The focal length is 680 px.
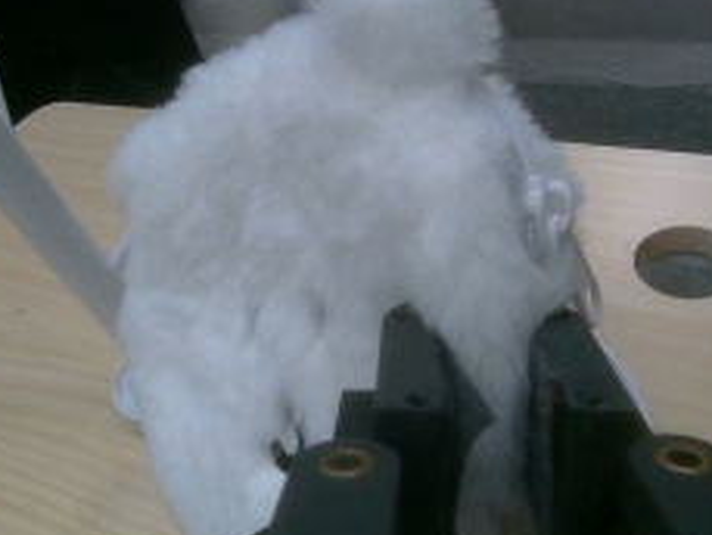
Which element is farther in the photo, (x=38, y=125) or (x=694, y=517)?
(x=38, y=125)

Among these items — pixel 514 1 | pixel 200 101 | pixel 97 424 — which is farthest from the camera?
pixel 514 1

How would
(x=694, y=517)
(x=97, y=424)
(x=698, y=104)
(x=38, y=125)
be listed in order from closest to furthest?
(x=694, y=517)
(x=97, y=424)
(x=38, y=125)
(x=698, y=104)

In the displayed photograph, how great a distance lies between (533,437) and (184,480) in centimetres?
10.6

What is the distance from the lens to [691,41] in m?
1.55

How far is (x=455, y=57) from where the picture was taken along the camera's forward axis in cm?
10.2

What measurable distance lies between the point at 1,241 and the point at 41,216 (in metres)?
0.27

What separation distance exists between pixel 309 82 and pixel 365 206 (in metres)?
0.02

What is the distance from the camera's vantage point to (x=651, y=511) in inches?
2.38

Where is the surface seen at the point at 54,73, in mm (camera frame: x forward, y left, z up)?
(1326, 554, 358)

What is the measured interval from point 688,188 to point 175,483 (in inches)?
11.96

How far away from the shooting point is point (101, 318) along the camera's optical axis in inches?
11.87

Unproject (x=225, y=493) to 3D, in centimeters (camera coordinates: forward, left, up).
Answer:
(14.3, 2.7, -4.8)

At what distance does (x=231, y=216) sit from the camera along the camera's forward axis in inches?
5.45

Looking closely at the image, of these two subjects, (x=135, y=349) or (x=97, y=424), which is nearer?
(x=135, y=349)

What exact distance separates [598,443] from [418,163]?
0.05 metres

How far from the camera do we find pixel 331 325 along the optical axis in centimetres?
11.5

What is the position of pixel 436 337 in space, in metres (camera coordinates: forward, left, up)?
(0.092, -0.011, -0.010)

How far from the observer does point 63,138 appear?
0.58 meters

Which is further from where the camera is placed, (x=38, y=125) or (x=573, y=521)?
(x=38, y=125)

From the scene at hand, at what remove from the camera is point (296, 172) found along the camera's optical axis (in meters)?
0.12

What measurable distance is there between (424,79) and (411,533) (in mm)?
65

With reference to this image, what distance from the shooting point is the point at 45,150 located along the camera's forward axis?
57.0 centimetres
